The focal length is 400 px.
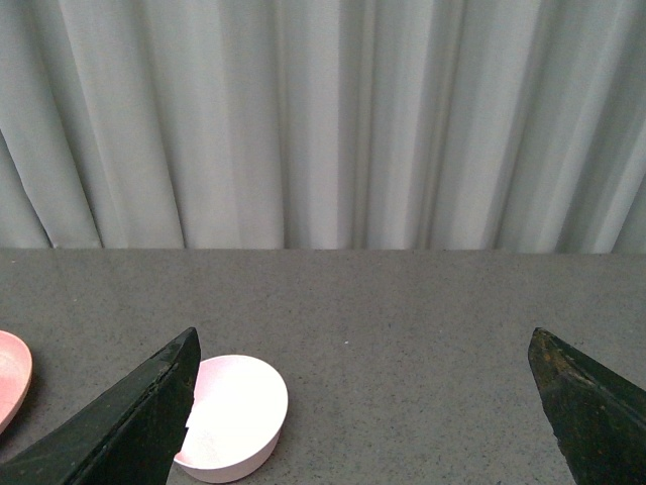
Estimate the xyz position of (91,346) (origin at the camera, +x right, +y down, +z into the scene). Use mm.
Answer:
(-293, 124, 503)

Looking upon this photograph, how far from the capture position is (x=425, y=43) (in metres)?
0.55

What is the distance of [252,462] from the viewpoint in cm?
34.6

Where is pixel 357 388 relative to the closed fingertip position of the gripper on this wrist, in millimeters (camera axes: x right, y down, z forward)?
(30, 134, 345)

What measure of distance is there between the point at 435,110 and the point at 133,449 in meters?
0.64

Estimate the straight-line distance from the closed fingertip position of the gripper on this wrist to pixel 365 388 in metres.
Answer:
0.37

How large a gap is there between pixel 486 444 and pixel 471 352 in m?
0.12

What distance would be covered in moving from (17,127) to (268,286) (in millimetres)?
427

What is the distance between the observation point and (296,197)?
69.5 cm

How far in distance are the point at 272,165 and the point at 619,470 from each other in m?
0.61

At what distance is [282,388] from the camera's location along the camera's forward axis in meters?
0.39

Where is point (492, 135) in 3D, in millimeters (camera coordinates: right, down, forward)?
(260, -172, 616)

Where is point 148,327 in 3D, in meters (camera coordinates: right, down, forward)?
(-0.232, 0.107, 0.532)

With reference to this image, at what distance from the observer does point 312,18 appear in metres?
0.53

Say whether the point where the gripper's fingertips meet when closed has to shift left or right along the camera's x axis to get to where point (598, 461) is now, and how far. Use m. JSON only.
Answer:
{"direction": "right", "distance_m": 0.046}

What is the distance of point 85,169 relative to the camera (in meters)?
0.64

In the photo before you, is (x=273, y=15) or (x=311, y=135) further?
(x=311, y=135)

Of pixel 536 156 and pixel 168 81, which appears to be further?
pixel 536 156

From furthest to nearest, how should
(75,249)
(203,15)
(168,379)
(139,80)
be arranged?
(75,249) > (139,80) > (203,15) > (168,379)

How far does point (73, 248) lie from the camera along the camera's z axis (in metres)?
0.71

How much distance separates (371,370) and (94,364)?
0.33 metres

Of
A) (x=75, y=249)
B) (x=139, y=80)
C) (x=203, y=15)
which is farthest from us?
(x=75, y=249)

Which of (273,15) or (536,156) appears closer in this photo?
(273,15)

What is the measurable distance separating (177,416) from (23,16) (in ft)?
2.18

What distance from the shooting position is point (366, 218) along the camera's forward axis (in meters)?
0.73

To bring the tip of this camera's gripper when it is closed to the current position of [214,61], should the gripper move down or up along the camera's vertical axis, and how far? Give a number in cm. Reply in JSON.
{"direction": "up", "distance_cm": 27.8}

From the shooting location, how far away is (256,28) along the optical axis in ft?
1.76
